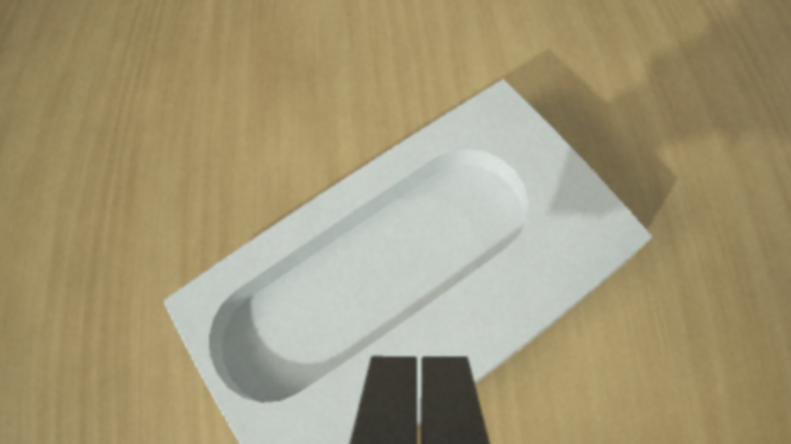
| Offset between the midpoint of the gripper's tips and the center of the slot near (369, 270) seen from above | 2 inches |
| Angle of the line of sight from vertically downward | 23 degrees |
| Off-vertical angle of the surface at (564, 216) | 90 degrees |
